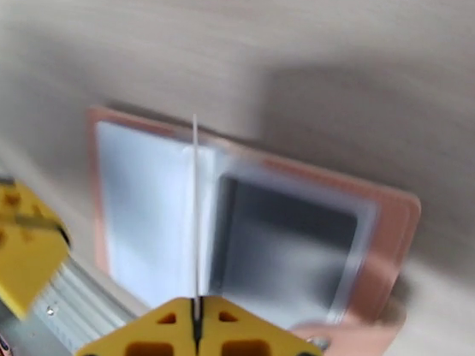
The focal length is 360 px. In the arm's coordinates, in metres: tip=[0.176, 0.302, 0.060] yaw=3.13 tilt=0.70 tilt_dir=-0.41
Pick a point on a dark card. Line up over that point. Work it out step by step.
Dark card: pixel (285, 238)
Spot straight below the gripper: (285, 249)
Error right in the picture ≈ 0.000 m
Error up in the picture ≈ 0.004 m
Picture right, in the arm's axes = (cos(yaw), sin(yaw)) = (cos(3.13), sin(3.13)) = (-1.000, 0.012)
Picture up, in the arm's axes = (-sin(yaw), cos(yaw)) = (-0.012, -1.000)
Move = error right × picture right + error up × picture up = 0.000 × (-1.000, 0.012) + 0.004 × (-0.012, -1.000) = (0.000, -0.004) m
Target = tip + move = (0.176, 0.302) + (0.000, -0.004) = (0.176, 0.298) m
Length of the move = √(0.000² + (-0.004)²) = 0.004 m
Already lined up (within 0.02 m)? 0.004 < 0.02, so yes
